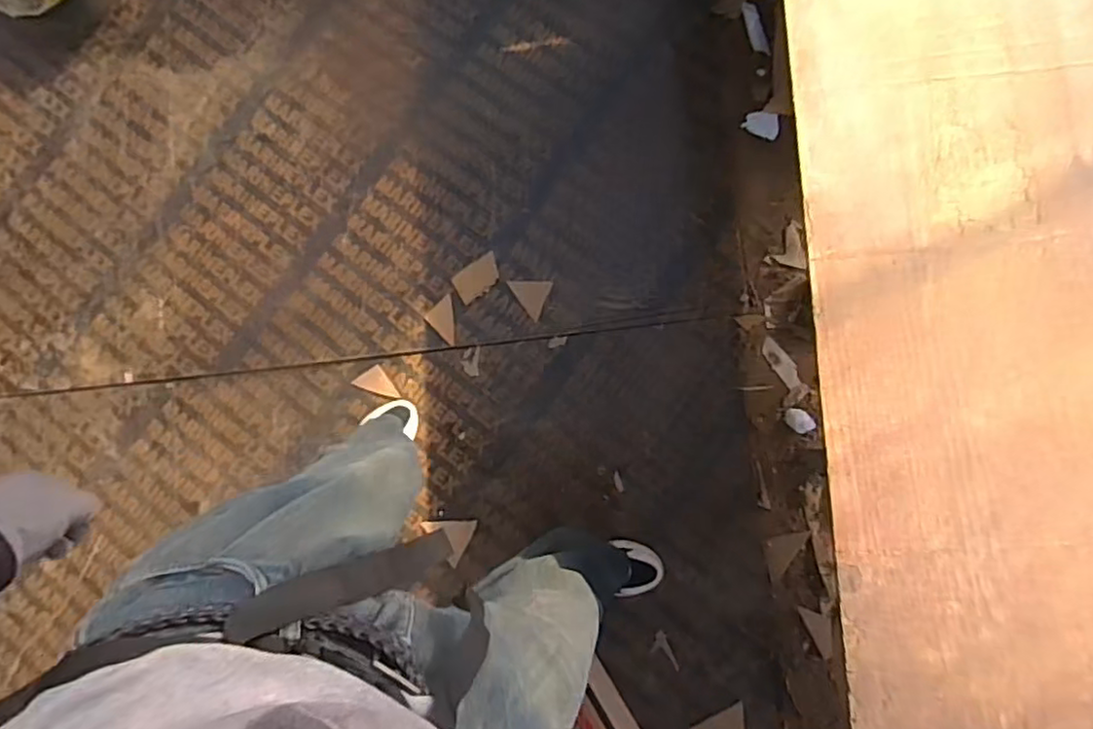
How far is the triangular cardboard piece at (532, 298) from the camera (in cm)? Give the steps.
Edge pixels: (507, 287), (553, 287)
Actual size: about 9.4 cm
Apparent size = 553 - 507 = 46 px
Focal length: about 660 px
Depth = focal length * actual size / apparent size = 660 * 9.4 / 46 = 134.9 cm
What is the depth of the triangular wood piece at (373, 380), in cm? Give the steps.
Edge pixels: (371, 365), (394, 400)
Actual size: about 8.6 cm
Apparent size = sqrt((394 - 371)^2 + (400 - 365)^2) = 42 px
Depth = focal length * actual size / apparent size = 660 * 8.6 / 42 = 135.1 cm
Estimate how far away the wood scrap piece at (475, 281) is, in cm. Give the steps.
Edge pixels: (453, 291), (496, 259)
Actual size: about 11.2 cm
Apparent size = sqrt((496 - 453)^2 + (291 - 259)^2) = 54 px
Depth = focal length * actual size / apparent size = 660 * 11.2 / 54 = 136.9 cm
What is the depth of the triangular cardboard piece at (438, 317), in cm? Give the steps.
Edge pixels: (445, 294), (451, 346)
Actual size: about 11.1 cm
Apparent size = sqrt((451 - 445)^2 + (346 - 294)^2) = 52 px
Depth = focal length * actual size / apparent size = 660 * 11.1 / 52 = 140.9 cm
